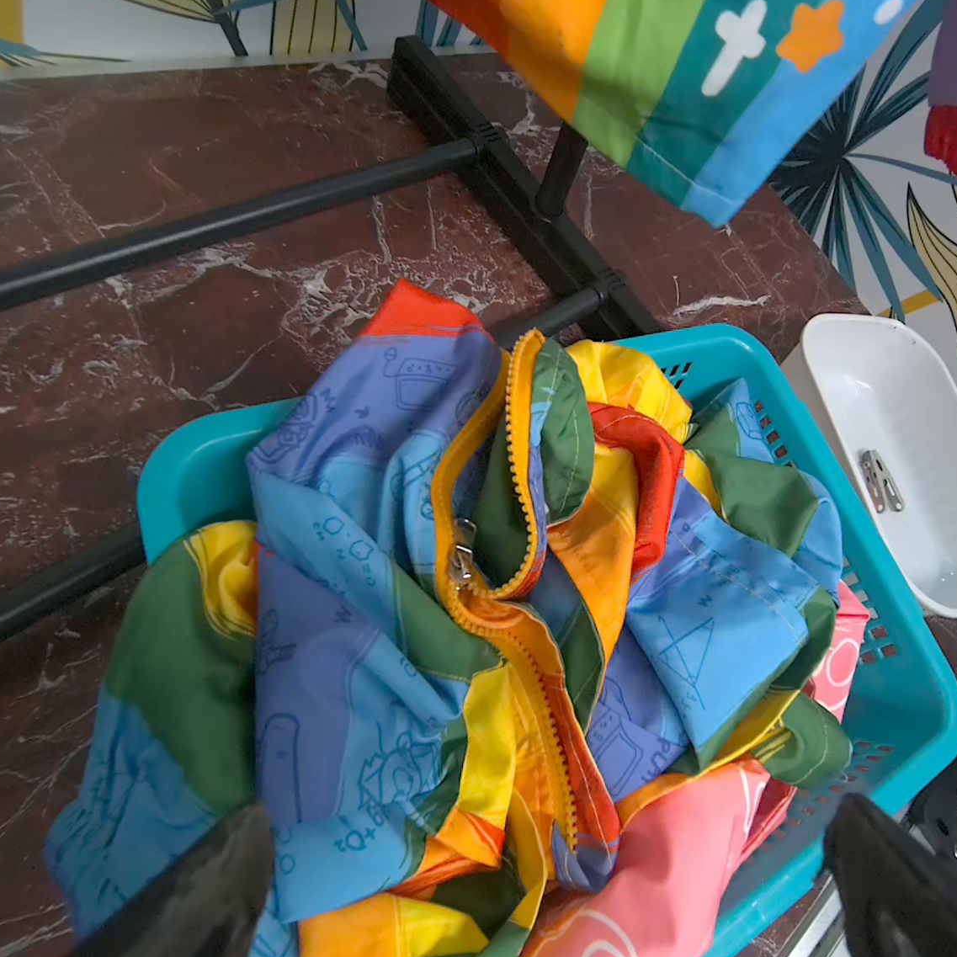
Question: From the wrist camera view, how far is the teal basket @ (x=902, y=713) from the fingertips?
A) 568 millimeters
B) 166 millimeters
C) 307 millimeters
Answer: C)

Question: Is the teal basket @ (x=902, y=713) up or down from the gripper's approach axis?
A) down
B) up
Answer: A)

